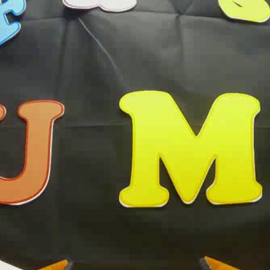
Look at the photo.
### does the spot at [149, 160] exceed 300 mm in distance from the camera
Yep.

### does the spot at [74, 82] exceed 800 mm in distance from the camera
Nope.

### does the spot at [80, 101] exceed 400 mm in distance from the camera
Yep.

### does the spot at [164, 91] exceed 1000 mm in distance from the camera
Nope.

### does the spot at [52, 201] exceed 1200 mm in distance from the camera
Nope.

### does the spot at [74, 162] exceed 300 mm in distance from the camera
Yep.

